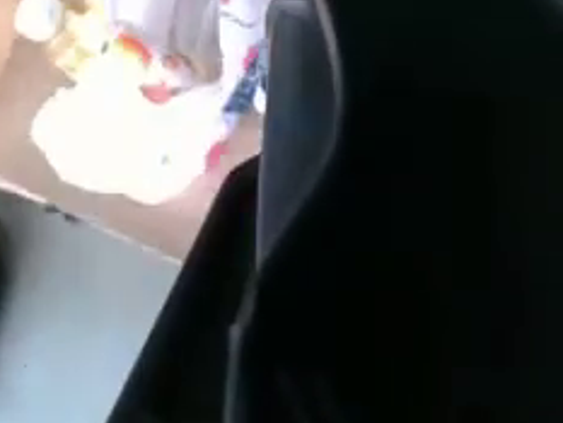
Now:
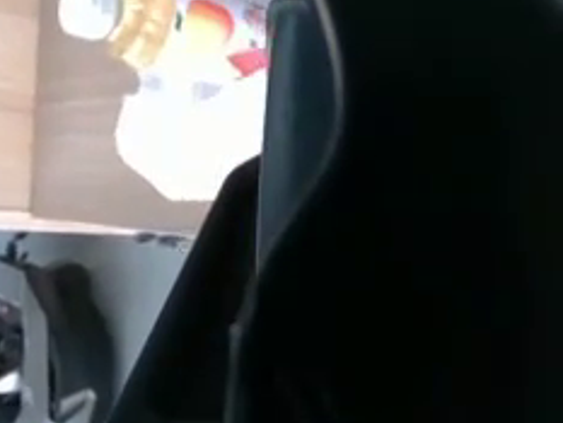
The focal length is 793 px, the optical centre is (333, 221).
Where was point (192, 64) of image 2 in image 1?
[112, 82]
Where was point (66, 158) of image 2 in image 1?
[11, 124]
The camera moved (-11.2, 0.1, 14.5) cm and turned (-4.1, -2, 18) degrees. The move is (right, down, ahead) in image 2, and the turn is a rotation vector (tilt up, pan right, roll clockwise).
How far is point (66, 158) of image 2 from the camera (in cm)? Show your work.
Same point in image 1: (11, 124)
Lens distortion: small
With the camera's turn undone = (11, 124) rotated by (4.1, 2, -18) degrees = (18, 168)
Shift in x = 18 - 66 = -48 px
Pixels from centre = 18 - 333 = -315 px
Depth = (focal length * move right - pixels from centre * move ahead) / shift = (793 * (-11.2) - (-315) * 14.5) / (-48) = (-8881.6 - (-4567.5)) / (-48) = -4314.1 / (-48) = 89.9 cm
